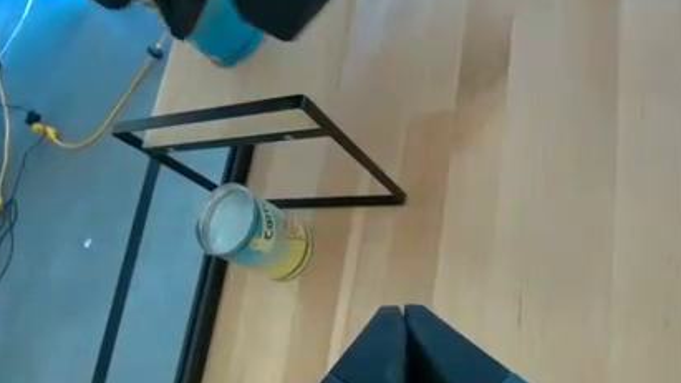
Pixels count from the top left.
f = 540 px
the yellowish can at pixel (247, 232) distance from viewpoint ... 47 cm
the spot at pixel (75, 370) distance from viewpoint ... 184 cm
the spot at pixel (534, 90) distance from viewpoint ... 49 cm
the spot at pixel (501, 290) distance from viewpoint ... 43 cm
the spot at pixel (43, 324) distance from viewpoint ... 203 cm
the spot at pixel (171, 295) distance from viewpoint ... 175 cm
